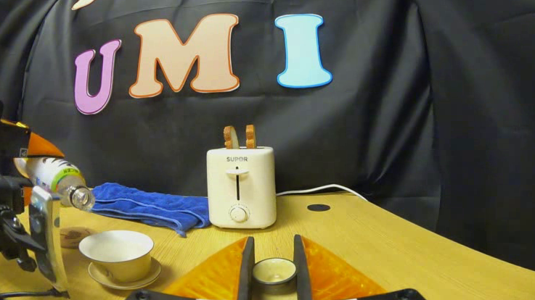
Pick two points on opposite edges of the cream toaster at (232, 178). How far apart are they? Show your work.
Physical size ≈ 13.1 cm
Opposite edges: (206, 179), (274, 177)
Apparent size = √((274 - 206)² + (179 - 177)²) = 68 px
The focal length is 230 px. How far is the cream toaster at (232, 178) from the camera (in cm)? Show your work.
Distance = focal length × physical size / apparent size = 230 × 13.1 / 68 = 44.3 cm
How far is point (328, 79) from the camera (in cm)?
69.7
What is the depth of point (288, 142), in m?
0.689
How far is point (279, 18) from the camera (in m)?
0.724
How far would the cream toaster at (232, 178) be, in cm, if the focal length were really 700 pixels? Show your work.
Distance = focal length × physical size / apparent size = 700 × 13.1 / 68 = 134.9 cm
